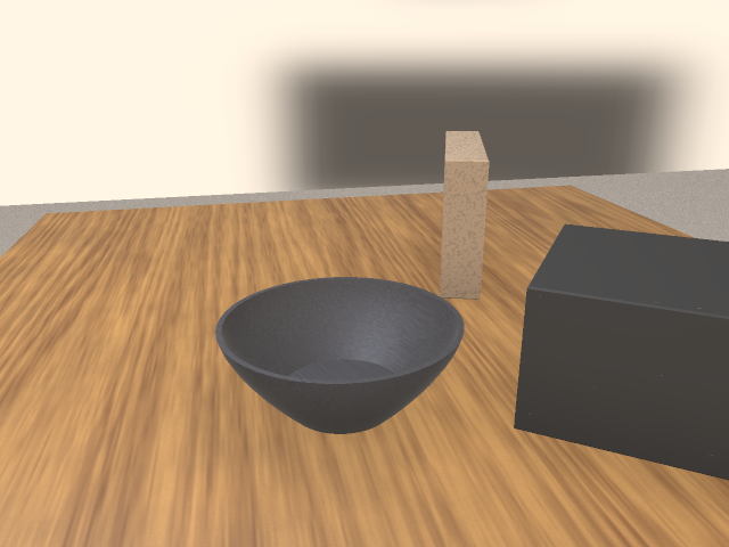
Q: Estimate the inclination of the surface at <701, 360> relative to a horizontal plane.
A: roughly 90°
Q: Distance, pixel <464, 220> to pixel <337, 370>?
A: roughly 13.6 cm
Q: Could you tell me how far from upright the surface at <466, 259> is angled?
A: roughly 0°
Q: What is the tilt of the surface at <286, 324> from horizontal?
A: roughly 56°
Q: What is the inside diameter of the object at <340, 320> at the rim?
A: roughly 10.2 cm
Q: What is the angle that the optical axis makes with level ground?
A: roughly 21°
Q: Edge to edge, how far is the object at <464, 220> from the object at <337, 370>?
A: roughly 8.3 cm
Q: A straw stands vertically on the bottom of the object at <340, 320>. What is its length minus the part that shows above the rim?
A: roughly 3.4 cm
